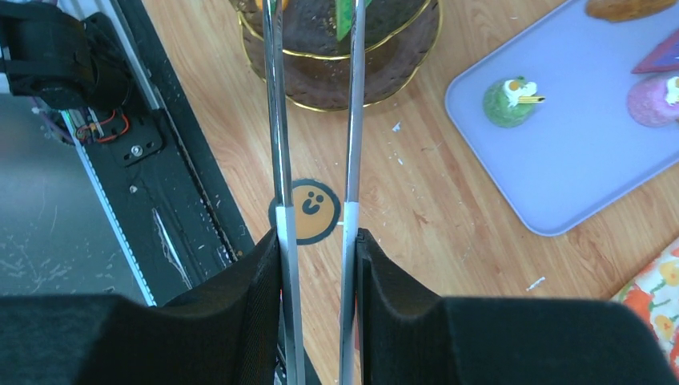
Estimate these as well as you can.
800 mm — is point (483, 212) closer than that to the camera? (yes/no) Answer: Yes
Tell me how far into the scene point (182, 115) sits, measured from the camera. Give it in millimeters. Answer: 461
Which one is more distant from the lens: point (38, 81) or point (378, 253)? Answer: point (38, 81)
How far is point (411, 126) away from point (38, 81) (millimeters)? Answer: 390
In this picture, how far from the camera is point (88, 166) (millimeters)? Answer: 457
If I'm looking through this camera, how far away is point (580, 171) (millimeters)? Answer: 404
